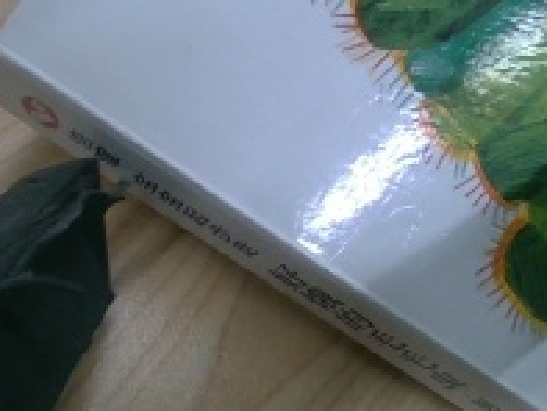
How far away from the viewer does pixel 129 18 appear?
0.086m

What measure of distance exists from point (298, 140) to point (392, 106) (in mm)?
16

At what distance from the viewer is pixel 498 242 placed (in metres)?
0.094

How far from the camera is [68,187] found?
80mm

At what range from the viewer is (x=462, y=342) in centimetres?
9.2

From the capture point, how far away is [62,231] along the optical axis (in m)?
0.074

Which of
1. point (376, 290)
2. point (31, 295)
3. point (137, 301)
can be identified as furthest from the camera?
point (137, 301)

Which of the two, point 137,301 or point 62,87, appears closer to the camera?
point 62,87

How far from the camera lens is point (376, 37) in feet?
0.306

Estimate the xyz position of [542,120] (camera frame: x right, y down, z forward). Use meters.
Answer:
(0.044, -0.014, 0.097)

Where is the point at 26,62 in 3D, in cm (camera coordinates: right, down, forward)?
(-3.5, -2.0, 8.4)

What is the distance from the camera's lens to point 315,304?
103mm

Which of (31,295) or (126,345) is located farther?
(126,345)

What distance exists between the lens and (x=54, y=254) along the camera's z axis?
73 millimetres

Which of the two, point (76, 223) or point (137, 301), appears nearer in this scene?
point (76, 223)

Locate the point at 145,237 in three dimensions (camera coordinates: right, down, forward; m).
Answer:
(-0.024, 0.006, 0.116)

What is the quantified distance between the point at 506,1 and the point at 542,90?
1.6cm

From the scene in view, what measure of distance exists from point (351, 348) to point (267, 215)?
4.4 cm

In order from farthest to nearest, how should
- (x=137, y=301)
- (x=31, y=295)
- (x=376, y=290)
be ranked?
(x=137, y=301)
(x=376, y=290)
(x=31, y=295)

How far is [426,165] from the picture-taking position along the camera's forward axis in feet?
0.306

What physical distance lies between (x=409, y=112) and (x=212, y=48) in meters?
0.032

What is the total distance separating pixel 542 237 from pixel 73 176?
72 mm
